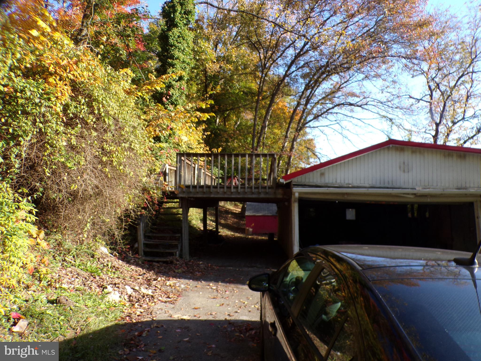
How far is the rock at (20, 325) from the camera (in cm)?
400.0
